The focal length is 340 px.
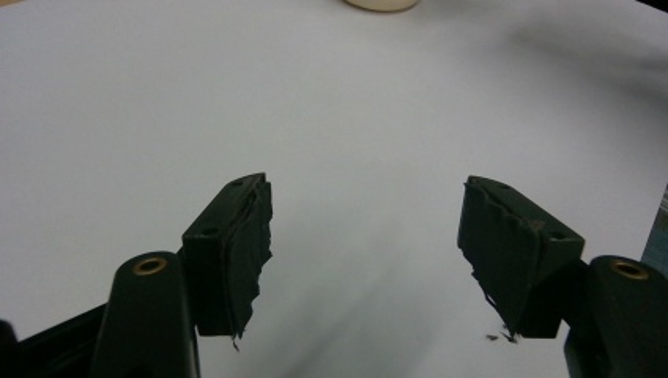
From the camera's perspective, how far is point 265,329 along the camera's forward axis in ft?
0.528

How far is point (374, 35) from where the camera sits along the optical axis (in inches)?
12.77

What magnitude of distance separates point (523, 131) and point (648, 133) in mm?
109

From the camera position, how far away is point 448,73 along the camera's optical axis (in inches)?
11.76

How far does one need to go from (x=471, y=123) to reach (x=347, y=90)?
0.327 feet

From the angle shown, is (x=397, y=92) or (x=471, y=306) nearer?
(x=471, y=306)

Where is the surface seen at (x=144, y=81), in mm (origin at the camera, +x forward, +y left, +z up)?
(257, 144, 82)

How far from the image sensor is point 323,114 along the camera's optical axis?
253mm

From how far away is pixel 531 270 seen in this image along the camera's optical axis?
73mm

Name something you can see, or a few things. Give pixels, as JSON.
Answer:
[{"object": "holder", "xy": [382, 3]}]

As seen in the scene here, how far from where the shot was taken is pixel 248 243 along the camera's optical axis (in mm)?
82

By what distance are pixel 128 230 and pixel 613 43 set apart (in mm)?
476

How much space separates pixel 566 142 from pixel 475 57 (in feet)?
0.376

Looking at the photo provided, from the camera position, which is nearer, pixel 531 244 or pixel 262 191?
pixel 531 244

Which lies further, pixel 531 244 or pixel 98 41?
pixel 98 41

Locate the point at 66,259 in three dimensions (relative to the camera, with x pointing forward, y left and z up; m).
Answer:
(0.172, 0.136, -0.035)

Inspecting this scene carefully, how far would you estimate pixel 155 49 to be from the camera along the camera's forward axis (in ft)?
0.926

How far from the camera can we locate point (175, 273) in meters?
0.066
